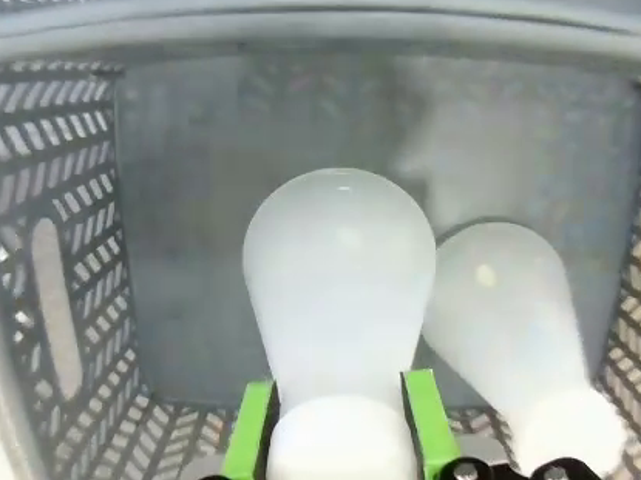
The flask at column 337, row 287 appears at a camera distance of 0.178 metres.
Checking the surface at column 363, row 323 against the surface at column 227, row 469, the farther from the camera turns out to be the surface at column 363, row 323.
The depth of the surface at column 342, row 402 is 0.129 metres.
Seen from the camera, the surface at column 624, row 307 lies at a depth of 0.291 metres.
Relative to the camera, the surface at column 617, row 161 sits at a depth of 0.273 metres.
